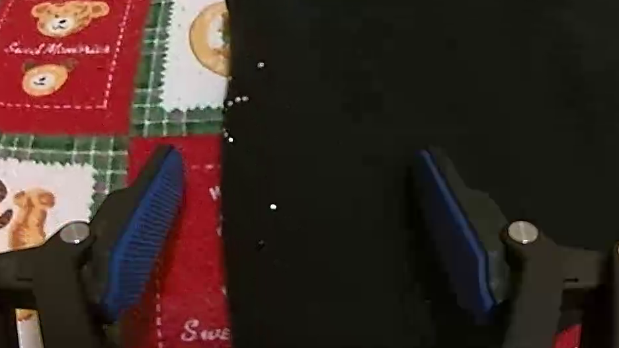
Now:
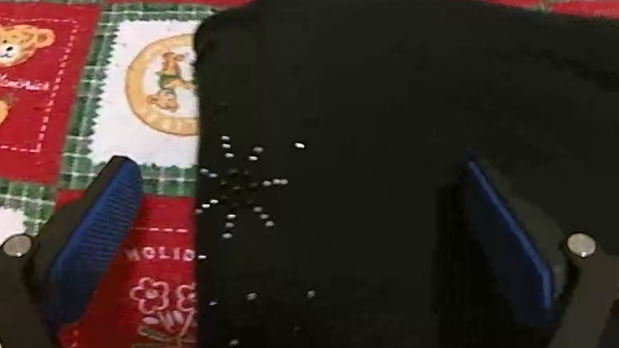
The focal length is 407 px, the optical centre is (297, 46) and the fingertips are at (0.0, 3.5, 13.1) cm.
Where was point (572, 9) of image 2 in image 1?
out of view
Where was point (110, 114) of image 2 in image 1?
[178, 67]
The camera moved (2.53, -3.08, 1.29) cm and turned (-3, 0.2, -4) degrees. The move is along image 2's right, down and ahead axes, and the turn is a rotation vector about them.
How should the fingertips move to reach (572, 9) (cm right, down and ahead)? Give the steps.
Match in image 1: out of view, so can't triangulate
Estimated depth ~ 21.8 cm
Right of the camera ~ 17.7 cm
Down from the camera ~ -2.4 cm
Offset = (right, down, depth) - fingertips = (17.7, -2.4, 21.8) - (0.0, 3.5, 13.1) = (17.7, -5.9, 8.7) cm
Between the fingers? no
